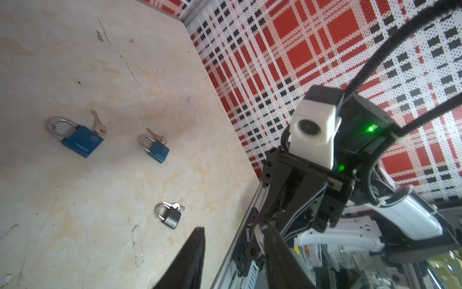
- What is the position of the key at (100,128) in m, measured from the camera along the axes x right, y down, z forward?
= (-0.235, -0.023, 0.284)
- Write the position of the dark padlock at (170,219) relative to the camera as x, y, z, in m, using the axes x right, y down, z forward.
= (-0.126, 0.141, 0.321)
